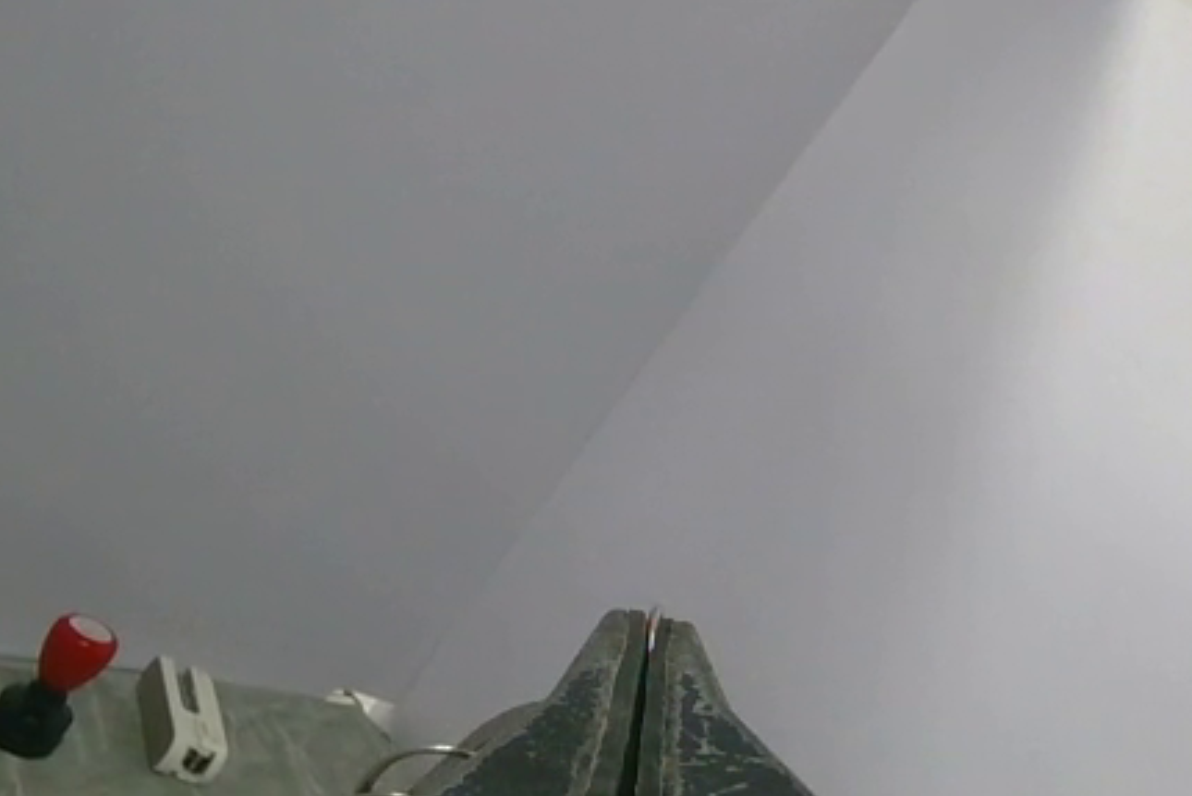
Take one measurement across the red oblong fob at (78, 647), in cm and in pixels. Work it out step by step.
Physical size: about 4.1 cm
Edges: (59, 688), (93, 619)
Apparent size = sqrt((93 - 59)^2 + (688 - 619)^2) = 77 px
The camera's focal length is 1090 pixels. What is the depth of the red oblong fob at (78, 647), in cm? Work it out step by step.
Distance from the camera = focal length * physical size / apparent size = 1090 * 4.1 / 77 = 58.0 cm
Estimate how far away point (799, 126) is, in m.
0.927
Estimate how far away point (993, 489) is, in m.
0.818
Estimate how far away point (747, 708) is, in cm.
85.5
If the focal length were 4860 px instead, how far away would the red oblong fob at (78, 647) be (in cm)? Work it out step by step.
Distance from the camera = focal length * physical size / apparent size = 4860 * 4.1 / 77 = 258.8 cm
